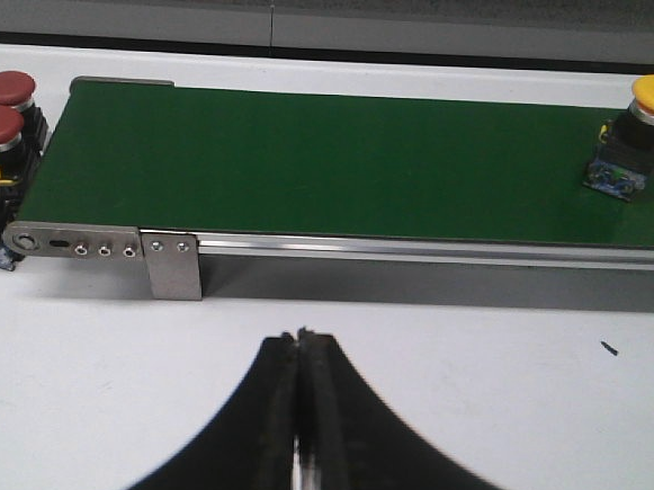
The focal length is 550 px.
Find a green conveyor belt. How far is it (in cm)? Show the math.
Position in the image: (162, 157)
Edge pixels: (47, 151), (581, 179)
Span in the image = √((581 - 47)² + (179 - 151)²) = 535 px
Real span ≈ 37.2 cm
Depth = focal length × real span / span in the image = 550 × 37.2 / 535 = 38.2 cm
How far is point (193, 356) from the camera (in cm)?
36.2
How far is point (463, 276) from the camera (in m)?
0.422
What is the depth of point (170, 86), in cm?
43.6
